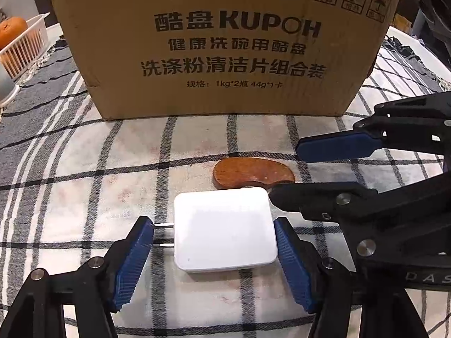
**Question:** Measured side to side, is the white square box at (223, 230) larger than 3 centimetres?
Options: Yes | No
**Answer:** Yes

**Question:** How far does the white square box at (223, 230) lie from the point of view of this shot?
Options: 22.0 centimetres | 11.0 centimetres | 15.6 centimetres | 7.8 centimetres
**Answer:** 11.0 centimetres

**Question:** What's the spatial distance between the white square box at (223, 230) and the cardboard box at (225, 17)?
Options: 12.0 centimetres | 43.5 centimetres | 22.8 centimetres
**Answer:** 12.0 centimetres

